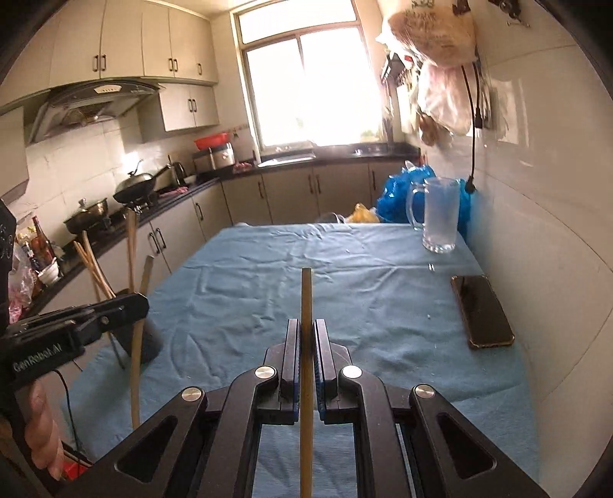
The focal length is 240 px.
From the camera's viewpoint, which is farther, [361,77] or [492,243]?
[361,77]

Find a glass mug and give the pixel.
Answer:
[438,218]

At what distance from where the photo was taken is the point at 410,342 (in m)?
0.281

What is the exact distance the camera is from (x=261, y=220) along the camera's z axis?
176.6 centimetres

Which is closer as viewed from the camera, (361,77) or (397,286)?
(397,286)

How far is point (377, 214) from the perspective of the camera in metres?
0.872

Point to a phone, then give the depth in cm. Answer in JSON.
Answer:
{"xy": [482, 310], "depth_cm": 28.2}

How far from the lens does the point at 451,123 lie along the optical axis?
489 millimetres

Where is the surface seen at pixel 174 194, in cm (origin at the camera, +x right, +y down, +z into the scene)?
(-83.1, -46.2, 133.1)

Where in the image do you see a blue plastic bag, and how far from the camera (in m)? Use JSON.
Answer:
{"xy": [398, 195], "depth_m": 0.746}

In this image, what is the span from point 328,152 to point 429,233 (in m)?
1.272

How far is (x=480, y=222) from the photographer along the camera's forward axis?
53.9cm

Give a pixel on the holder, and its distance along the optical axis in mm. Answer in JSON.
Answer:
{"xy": [148, 342], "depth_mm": 298}

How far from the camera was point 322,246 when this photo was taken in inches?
21.48

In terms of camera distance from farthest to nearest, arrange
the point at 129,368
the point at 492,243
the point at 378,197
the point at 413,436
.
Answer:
1. the point at 378,197
2. the point at 492,243
3. the point at 129,368
4. the point at 413,436

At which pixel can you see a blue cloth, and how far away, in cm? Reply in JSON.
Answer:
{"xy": [344, 275], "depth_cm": 43.4}

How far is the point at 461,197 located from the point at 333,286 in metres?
0.558

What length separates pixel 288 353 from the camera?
0.088 metres

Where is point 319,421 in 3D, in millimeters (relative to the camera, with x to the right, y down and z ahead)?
(19, 169, 211)

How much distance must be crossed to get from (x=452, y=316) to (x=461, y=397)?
0.139 metres

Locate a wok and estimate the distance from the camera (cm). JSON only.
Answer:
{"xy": [136, 187], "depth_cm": 110.3}

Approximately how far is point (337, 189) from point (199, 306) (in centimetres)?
129.2

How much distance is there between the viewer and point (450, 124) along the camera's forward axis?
49.2 centimetres
